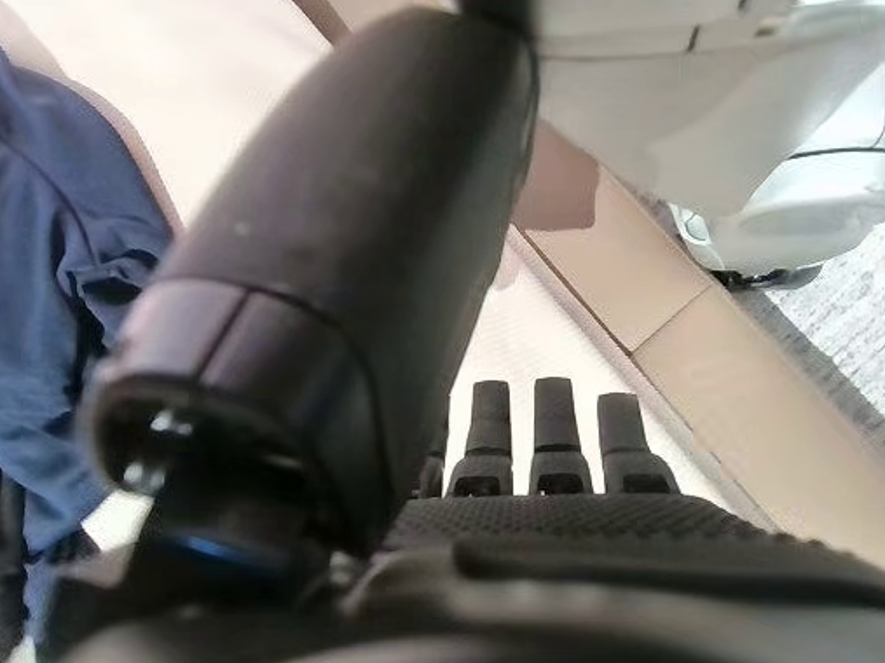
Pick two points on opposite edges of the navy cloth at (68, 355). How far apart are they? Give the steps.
Actual size ≈ 24.3 cm
Edges: (68, 91), (68, 536)
Apparent size = 536 − 91 = 445 px
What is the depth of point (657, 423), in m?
0.335
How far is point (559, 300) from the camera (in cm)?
36.6
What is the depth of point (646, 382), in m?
0.353
